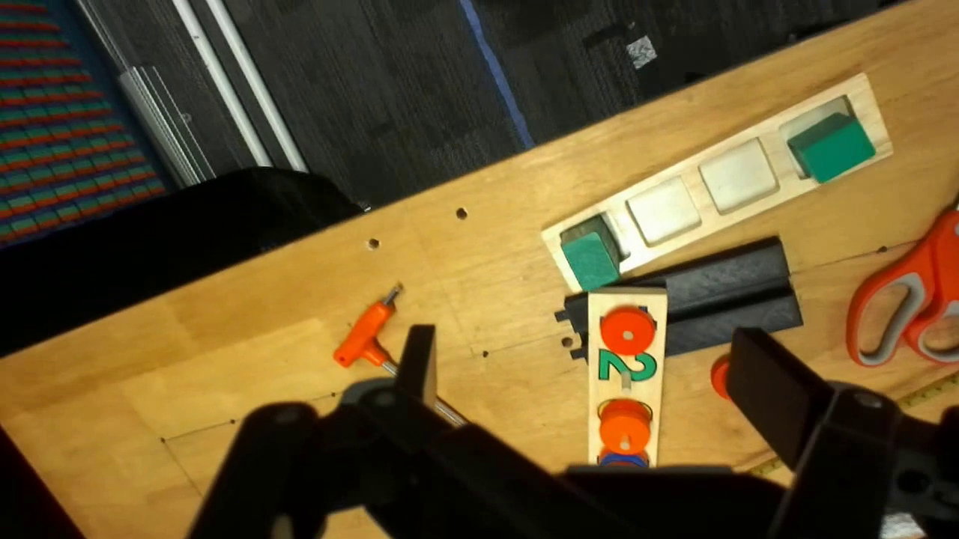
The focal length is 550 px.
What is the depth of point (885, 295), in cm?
37.2
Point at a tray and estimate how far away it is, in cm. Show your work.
Position in the image: (663, 211)
Edge pixels: (701, 151), (736, 223)
Span in the image = sqrt((736 - 701)**2 + (223 - 151)**2) = 80 px
Physical span ~ 5.3 cm
Distance from the camera = focal length * physical span / span in the image = 550 * 5.3 / 80 = 36.4 cm
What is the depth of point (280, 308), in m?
0.495
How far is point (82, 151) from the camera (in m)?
1.200
